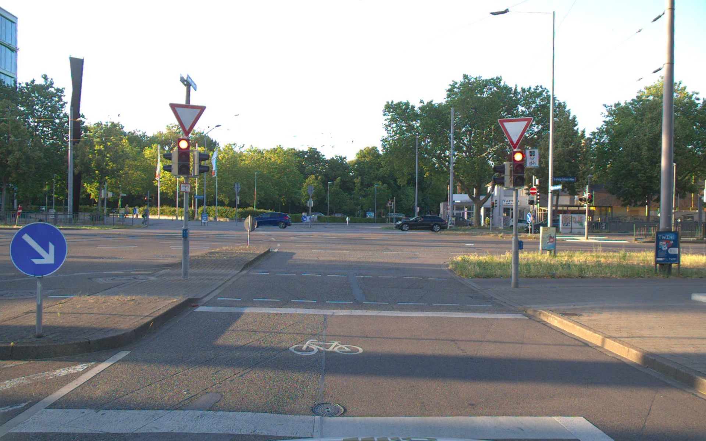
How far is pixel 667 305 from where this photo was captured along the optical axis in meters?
10.5

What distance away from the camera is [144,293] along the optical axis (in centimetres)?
1139

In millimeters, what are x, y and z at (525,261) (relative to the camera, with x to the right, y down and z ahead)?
(5772, 1471, 20590)

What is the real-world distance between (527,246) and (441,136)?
3670 cm

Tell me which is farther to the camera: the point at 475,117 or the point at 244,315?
the point at 475,117

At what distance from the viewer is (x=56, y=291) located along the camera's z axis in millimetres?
12016

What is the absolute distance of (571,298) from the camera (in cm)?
1189

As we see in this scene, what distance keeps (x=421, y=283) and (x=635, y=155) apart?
53207 millimetres

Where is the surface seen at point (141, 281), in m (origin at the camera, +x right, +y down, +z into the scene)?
(-5.01, 1.42, 13.71)

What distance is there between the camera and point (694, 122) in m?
67.8

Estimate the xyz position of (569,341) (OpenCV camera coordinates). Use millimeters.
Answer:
(2789, 1580, 7877)

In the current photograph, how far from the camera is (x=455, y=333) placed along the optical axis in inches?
326

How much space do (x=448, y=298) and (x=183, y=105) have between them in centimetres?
738

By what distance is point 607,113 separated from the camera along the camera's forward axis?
7265 cm

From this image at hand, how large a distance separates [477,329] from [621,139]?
63557mm

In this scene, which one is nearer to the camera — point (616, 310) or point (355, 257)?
point (616, 310)

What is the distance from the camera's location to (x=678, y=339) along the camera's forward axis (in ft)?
24.4

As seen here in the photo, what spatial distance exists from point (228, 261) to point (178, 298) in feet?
24.2

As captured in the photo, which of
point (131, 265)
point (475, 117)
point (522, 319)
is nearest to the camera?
point (522, 319)

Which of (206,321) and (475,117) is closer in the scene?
(206,321)

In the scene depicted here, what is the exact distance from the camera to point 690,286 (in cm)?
1411

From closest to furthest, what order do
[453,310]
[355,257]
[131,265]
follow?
[453,310] < [131,265] < [355,257]

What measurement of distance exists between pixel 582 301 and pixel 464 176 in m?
52.6
